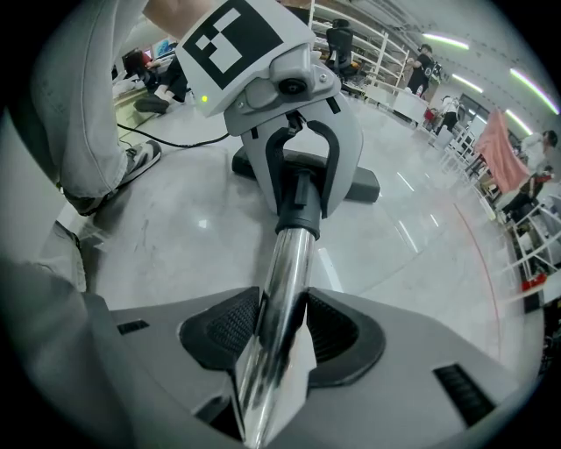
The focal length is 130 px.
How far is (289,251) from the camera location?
10.8cm

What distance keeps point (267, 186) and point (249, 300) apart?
0.10 m

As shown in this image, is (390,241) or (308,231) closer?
(308,231)

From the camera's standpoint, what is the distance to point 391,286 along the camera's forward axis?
135 mm

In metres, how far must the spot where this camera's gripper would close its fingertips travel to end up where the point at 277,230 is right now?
0.05

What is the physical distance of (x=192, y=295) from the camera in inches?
4.70

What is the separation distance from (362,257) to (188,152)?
425mm

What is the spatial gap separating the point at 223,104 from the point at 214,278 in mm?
168

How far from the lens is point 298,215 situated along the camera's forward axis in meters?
0.12

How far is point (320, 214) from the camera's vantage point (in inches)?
5.07

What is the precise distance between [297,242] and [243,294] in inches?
2.35

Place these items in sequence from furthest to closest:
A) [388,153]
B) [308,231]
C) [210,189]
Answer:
[388,153], [210,189], [308,231]

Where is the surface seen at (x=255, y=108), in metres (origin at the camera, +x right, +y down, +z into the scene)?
(-0.022, -0.090, 0.083)

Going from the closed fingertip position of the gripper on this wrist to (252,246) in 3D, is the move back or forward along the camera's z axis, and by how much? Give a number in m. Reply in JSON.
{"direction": "forward", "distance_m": 0.049}

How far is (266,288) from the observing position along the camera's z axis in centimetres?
10.1

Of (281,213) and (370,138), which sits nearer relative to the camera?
(281,213)

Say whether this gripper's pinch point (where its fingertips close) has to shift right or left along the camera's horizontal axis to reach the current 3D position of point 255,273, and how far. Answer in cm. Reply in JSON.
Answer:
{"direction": "left", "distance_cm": 2.4}

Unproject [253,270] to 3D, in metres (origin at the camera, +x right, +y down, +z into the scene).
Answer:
(-0.033, 0.054, 0.141)

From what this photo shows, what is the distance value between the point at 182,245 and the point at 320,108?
210 mm

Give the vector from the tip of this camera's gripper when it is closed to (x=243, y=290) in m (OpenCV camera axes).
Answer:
(-0.025, 0.001, -0.010)

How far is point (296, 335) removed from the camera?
0.275 feet

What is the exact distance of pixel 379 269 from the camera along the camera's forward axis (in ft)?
0.48

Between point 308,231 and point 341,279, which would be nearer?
point 308,231

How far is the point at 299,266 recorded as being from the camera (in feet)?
0.34

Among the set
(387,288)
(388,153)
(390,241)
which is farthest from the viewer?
(388,153)

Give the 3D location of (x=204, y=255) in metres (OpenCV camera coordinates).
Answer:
(-0.096, 0.040, 0.144)

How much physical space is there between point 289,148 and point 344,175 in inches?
8.73
